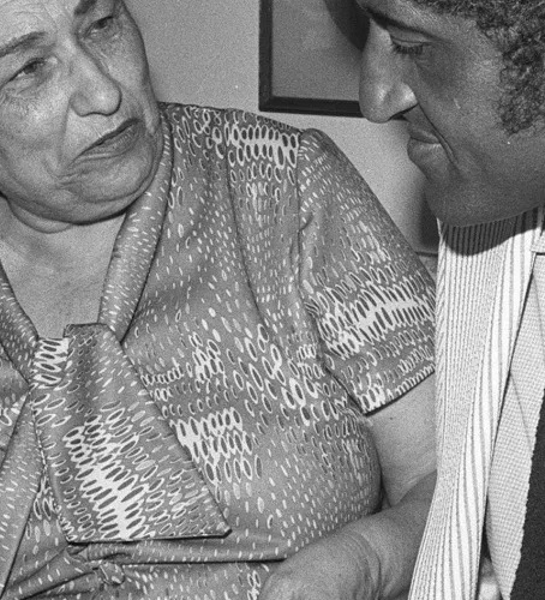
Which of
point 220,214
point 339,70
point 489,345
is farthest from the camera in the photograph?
point 339,70

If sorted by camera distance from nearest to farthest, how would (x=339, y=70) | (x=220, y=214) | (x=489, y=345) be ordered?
(x=489, y=345)
(x=220, y=214)
(x=339, y=70)

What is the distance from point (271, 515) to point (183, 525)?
9 cm

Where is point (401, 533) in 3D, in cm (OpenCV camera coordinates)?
(13, 23, 149)

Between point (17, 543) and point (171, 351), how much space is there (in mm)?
252

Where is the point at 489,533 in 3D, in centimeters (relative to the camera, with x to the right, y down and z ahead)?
(21, 22, 143)

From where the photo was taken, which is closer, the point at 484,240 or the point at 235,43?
the point at 484,240

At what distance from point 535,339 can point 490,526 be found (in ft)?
0.61

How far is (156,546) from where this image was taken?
1.53m

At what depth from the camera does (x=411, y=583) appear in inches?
57.1

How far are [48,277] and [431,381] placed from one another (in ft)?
1.44

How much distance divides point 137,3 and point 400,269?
159 cm

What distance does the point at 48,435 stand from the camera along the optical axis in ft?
5.01

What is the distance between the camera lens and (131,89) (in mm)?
1566

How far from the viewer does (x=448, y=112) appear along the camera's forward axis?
43.0 inches

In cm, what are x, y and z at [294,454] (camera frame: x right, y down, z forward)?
(2, 16, 153)

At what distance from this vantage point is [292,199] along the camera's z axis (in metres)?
1.61

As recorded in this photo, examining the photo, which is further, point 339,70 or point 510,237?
point 339,70

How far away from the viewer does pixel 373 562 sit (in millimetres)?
1438

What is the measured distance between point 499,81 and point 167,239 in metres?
0.62

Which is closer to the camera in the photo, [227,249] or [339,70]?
[227,249]

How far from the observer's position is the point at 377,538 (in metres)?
1.46

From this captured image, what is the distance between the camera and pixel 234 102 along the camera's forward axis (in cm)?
293
